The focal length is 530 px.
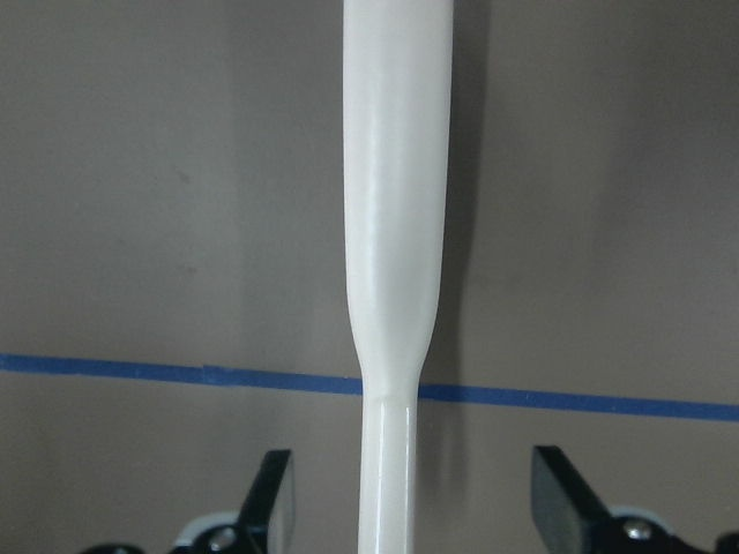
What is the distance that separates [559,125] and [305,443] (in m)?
0.208

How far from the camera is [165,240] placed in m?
0.261

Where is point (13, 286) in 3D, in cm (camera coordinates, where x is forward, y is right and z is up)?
(26.9, -18.4, -0.7)

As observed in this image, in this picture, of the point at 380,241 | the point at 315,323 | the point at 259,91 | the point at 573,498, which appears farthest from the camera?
the point at 315,323

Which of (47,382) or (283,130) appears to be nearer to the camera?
(283,130)

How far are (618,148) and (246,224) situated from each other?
0.584 ft

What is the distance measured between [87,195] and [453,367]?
20.0 cm

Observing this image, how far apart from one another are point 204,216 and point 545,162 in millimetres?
163

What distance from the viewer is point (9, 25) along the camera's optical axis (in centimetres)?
23.1

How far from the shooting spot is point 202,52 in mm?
234

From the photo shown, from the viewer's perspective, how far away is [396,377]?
21.9cm

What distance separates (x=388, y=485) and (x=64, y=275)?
0.619 ft

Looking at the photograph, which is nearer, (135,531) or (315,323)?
(315,323)

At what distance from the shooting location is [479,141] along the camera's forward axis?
0.805ft

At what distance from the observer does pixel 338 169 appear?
0.249 m

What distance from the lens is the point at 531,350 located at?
0.276 meters

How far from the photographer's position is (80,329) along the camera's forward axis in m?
0.275

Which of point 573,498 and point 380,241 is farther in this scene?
point 380,241

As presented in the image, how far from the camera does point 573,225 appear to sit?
0.257 meters

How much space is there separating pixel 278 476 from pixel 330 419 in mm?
157

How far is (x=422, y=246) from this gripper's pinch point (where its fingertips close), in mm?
84

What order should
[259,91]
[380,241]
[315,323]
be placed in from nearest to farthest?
[380,241], [259,91], [315,323]

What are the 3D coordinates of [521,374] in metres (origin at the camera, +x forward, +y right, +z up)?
(0.280, 0.076, -0.053)

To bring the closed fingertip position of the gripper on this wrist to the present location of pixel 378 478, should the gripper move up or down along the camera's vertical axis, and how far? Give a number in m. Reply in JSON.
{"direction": "down", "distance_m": 0.028}

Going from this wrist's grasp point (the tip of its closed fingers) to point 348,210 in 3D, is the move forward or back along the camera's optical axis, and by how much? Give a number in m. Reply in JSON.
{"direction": "forward", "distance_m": 0.045}

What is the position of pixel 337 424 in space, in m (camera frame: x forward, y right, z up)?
(0.289, -0.021, -0.082)

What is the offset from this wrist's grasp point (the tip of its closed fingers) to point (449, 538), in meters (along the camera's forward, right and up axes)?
(0.150, 0.032, -0.094)
